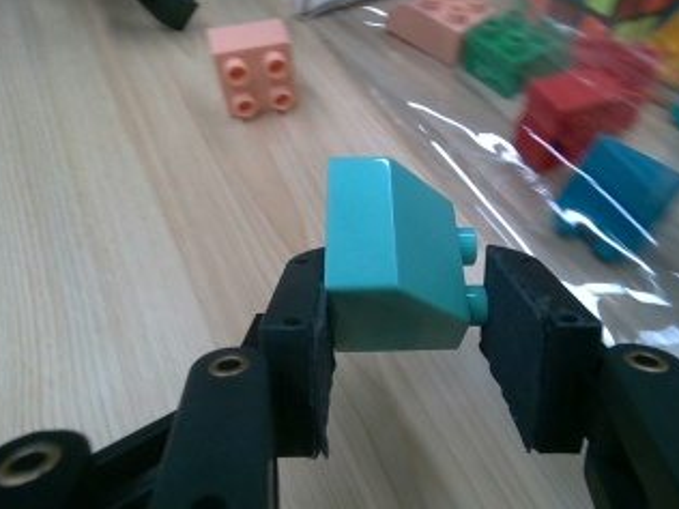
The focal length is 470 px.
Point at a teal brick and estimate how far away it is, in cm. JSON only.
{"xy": [396, 256], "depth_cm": 8.4}
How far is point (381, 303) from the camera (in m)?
0.09
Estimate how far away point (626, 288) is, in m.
0.16
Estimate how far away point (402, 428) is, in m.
0.13
